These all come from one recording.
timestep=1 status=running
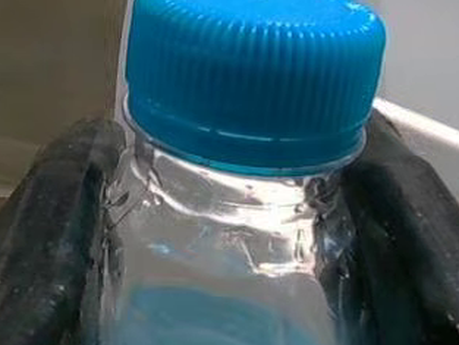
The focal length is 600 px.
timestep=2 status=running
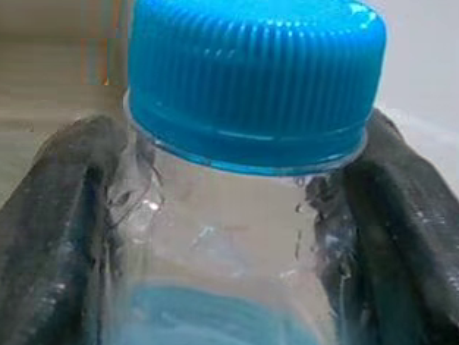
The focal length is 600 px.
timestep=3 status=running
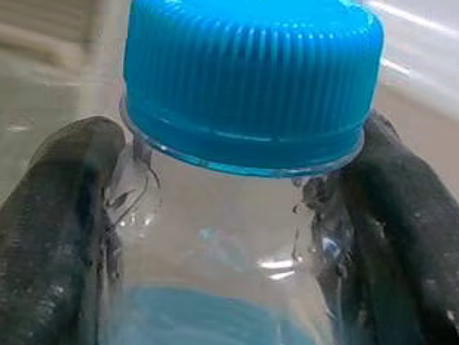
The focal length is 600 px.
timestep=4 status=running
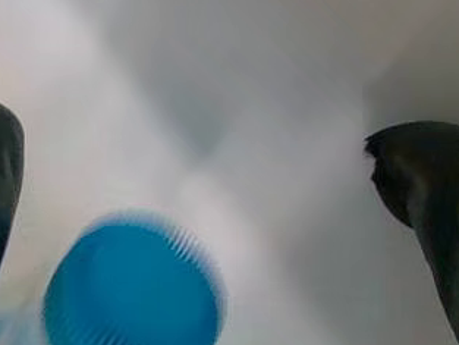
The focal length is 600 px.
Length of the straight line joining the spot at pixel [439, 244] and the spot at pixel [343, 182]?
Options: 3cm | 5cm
3cm
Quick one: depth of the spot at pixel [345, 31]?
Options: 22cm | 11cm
11cm
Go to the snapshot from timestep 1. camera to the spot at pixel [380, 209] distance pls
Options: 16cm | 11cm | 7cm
7cm
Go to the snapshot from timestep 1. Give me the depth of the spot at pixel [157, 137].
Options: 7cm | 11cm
7cm
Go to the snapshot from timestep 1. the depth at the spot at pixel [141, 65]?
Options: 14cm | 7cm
7cm
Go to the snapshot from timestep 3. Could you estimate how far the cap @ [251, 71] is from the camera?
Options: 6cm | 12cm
6cm
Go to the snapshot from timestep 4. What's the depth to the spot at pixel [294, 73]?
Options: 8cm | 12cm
12cm
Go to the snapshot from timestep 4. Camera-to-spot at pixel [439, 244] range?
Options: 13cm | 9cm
9cm
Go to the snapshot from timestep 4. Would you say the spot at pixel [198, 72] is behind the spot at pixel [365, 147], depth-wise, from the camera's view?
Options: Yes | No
Yes
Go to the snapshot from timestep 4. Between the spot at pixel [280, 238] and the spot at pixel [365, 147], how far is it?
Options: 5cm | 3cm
3cm
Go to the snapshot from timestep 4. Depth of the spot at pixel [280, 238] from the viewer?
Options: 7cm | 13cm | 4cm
13cm
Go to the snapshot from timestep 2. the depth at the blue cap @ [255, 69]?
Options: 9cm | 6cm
6cm
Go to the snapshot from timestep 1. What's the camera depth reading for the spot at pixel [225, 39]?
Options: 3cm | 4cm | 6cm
6cm
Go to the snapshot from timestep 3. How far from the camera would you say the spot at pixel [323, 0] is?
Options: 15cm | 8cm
8cm
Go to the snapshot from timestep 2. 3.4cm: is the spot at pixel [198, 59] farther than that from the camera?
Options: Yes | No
Yes
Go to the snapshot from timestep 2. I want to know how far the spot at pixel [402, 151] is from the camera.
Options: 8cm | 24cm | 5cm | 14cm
8cm
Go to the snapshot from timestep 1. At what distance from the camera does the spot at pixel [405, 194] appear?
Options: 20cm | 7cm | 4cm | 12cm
7cm
